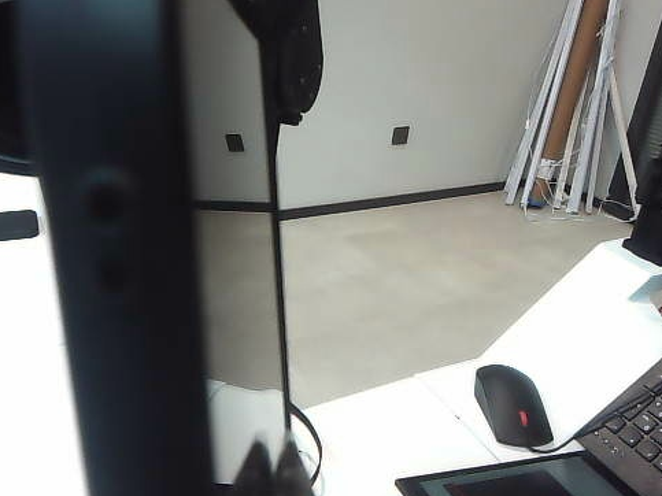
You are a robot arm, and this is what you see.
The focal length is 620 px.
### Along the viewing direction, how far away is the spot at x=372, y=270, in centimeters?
272 cm

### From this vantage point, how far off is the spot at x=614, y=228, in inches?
136 in

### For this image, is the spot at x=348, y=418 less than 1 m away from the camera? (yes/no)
Yes

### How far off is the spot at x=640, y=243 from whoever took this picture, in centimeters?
80 cm

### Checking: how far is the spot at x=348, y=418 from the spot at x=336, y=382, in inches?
54 in

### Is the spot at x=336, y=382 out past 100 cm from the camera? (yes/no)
Yes

